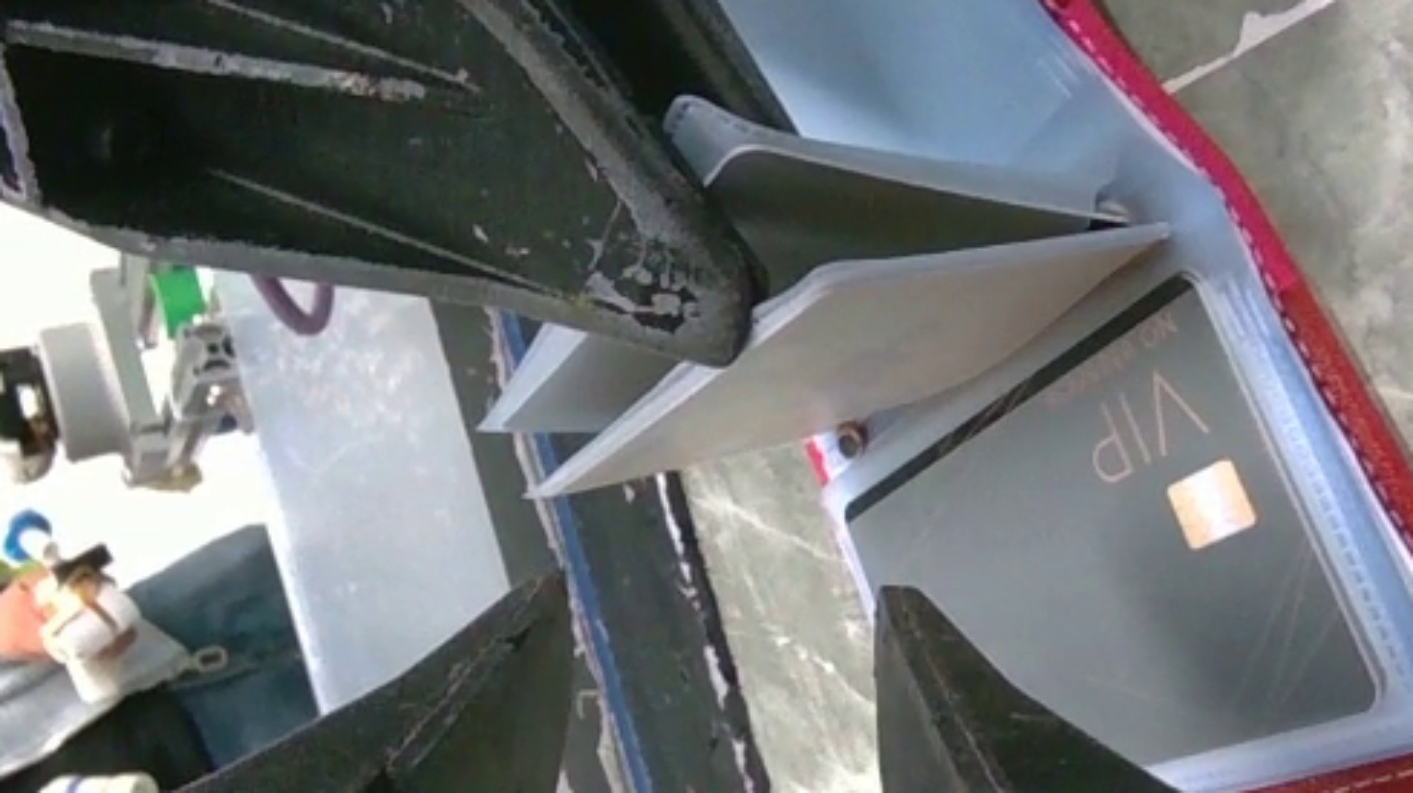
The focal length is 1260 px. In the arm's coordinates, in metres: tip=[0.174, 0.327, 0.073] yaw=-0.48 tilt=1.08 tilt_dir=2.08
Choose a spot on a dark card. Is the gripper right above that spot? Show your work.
Dark card: at (1094, 523)
Spot straight below the gripper: (1037, 514)
Offset right in the image: about 0.010 m
Offset up in the image: about 0.003 m
Image right, in the arm's axes = (cos(yaw), sin(yaw)) = (cos(-0.48), sin(-0.48)) = (0.887, -0.462)
Image up, in the arm's axes = (-sin(yaw), cos(yaw)) = (0.462, 0.887)
Move = offset right * image right + offset up * image up = 0.010 * (0.887, -0.462) + 0.003 * (0.462, 0.887) = (0.010, -0.002) m
Goal = tip + move = (0.174, 0.327) + (0.010, -0.002) = (0.184, 0.325) m
Distance to move = sqrt(0.010^2 + (-0.002)^2) = 0.010 m
Lined up (within 0.02 m)? 0.010 < 0.02, so yes
